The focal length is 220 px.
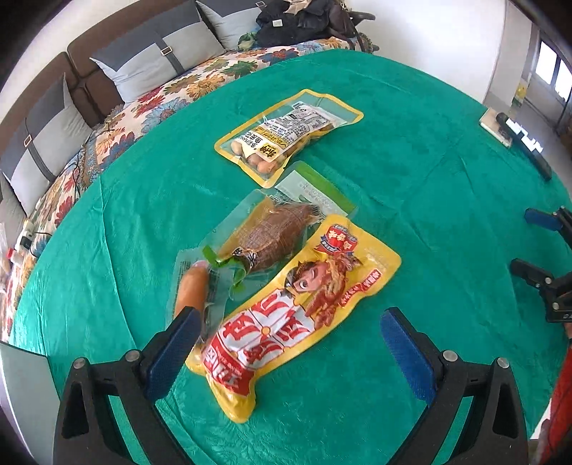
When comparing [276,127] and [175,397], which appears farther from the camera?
[276,127]

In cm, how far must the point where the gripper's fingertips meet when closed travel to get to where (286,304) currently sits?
0.2

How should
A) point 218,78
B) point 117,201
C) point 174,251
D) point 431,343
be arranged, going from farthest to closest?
point 218,78 > point 117,201 > point 174,251 > point 431,343

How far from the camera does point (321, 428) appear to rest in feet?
0.364

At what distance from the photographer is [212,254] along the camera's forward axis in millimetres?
149

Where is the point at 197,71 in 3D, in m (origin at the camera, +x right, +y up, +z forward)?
(-0.402, 0.765, 0.677)

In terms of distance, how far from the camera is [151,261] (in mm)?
183

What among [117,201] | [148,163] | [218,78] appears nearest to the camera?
[117,201]

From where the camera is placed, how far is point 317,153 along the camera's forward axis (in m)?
0.216

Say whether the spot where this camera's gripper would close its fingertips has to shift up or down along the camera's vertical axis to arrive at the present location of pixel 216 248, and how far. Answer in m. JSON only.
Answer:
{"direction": "up", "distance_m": 0.033}

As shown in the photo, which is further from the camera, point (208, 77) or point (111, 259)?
point (208, 77)

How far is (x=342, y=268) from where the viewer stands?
136 millimetres

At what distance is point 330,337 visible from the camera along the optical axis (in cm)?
14.0

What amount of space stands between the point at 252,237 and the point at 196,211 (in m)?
0.089

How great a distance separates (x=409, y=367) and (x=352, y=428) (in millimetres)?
84

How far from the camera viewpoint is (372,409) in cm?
11.3

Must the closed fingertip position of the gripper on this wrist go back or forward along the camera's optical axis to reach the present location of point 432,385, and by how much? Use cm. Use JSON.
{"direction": "back", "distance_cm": 7.9}

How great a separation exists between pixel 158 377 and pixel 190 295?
0.089 meters

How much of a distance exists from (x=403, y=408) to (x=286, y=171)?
0.715ft

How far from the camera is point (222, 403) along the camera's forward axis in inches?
4.54

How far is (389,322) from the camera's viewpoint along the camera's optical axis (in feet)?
0.327

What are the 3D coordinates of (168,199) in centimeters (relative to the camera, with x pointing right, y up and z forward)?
(-13.4, 5.2, 21.7)

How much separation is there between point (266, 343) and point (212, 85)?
2.462 feet

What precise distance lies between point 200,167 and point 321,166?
0.139m

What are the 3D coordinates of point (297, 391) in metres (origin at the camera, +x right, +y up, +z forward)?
(0.006, -0.099, 0.126)

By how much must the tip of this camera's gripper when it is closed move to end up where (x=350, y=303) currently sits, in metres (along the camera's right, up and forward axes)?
(0.040, -0.002, 0.003)
